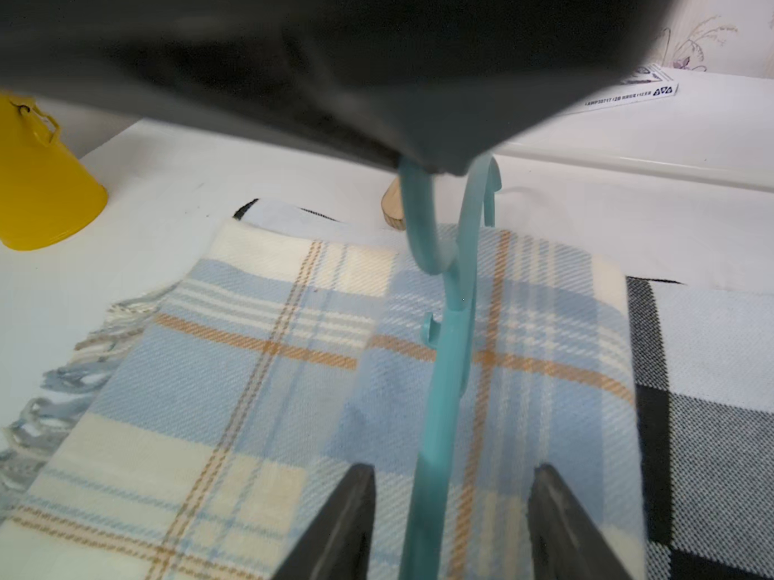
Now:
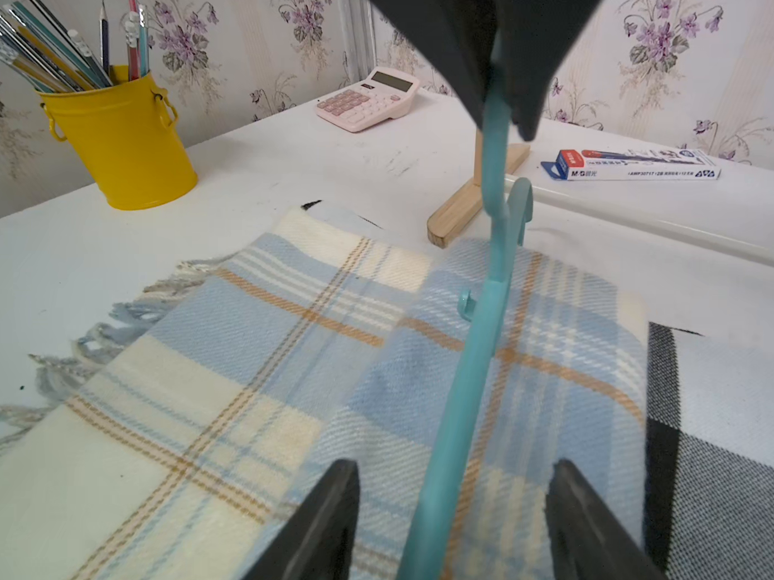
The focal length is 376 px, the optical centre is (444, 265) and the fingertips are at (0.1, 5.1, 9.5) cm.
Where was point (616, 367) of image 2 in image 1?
[599, 349]
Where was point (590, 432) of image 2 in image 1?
[580, 429]
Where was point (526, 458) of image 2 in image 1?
[519, 474]
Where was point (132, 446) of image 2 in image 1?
[103, 546]
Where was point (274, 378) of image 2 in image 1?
[245, 431]
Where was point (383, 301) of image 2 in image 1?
[349, 313]
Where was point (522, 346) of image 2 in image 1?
[501, 345]
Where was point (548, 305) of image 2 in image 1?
[522, 291]
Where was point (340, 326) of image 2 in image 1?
[307, 353]
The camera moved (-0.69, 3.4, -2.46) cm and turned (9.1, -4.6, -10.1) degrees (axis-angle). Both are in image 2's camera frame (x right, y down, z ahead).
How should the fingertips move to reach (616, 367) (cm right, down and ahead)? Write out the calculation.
Match in image 1: (599, 349)
Lens distortion: small
Without the rotation = (599, 349) rotated by (-9.1, 4.6, 10.1) degrees = (621, 451)
Parallax in y = 451 - 367 = 84 px
Pixels from centre = 451 - 265 = 186 px
Depth = (focal length * move down - pixels from centre * move ahead) / parallax = (376 * 3.4 - 186 * (-2.46)) / 84 = (1278.4 - (-457.56)) / 84 = 1735.96 / 84 = 20.7 cm
Right of the camera ≈ 9.4 cm
Down from the camera ≈ 5.2 cm
From the fingertips = (right, down, depth) - fingertips = (9.4, 5.2, 20.7) - (0.1, 5.1, 9.5) = (9.3, 0.1, 11.2) cm
If I closed now, would that point be between the fingertips? no
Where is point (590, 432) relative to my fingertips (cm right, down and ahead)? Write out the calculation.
Match in image 1: (580, 429)
Lens distortion: small
Without the rotation = (580, 429) rotated by (-9.1, 4.6, 10.1) degrees = (589, 541)
Parallax in y = 541 - 432 = 109 px
Pixels from centre = 541 - 265 = 276 px
Depth = (focal length * move down - pixels from centre * move ahead) / parallax = (376 * 3.4 - 276 * (-2.46)) / 109 = (1278.4 - (-678.96)) / 109 = 1957.36 / 109 = 18.0 cm
Right of the camera ≈ 7.0 cm
Down from the camera ≈ 7.5 cm
From the fingertips = (right, down, depth) - fingertips = (7.0, 7.5, 18.0) - (0.1, 5.1, 9.5) = (6.9, 2.4, 8.5) cm
If I closed now, would that point be between the fingertips? no
